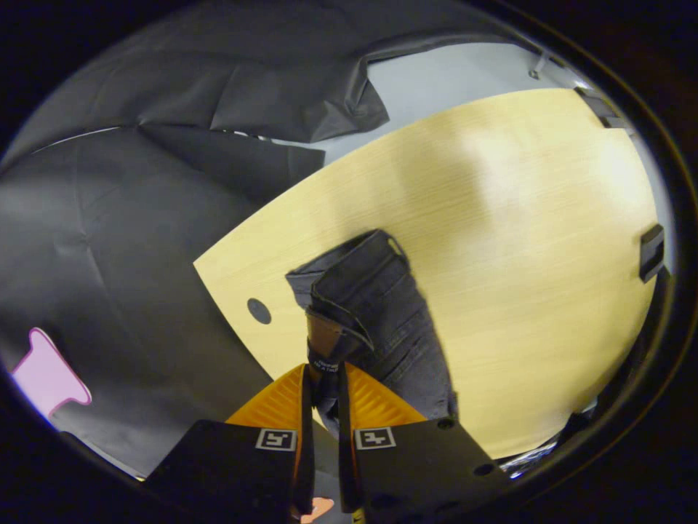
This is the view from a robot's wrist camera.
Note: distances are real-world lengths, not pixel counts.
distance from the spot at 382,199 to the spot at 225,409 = 61 centimeters.
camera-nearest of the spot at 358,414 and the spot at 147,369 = The spot at 358,414.
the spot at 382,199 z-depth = 23 centimeters.
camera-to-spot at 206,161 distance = 54 centimeters.
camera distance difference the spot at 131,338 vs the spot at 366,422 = 23 centimeters.
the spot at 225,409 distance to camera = 40 centimeters.
